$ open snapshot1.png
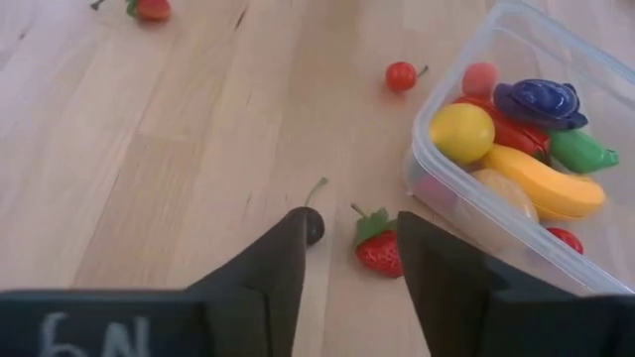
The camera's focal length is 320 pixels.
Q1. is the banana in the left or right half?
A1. right

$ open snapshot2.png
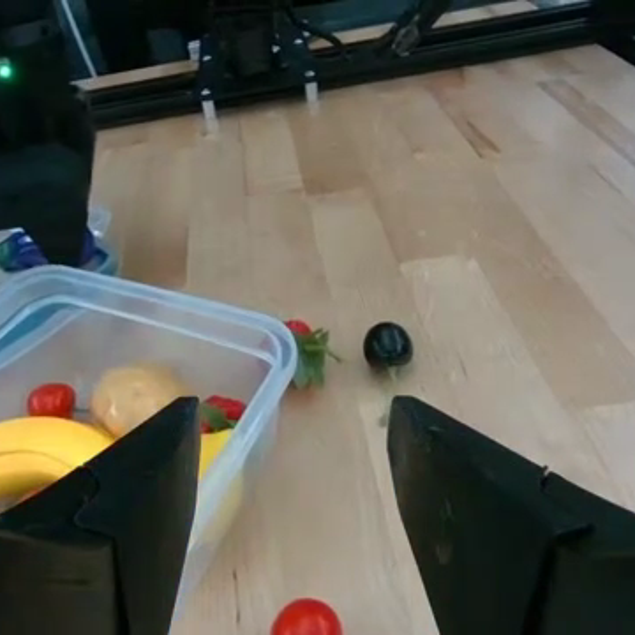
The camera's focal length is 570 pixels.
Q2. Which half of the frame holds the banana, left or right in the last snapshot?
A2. left

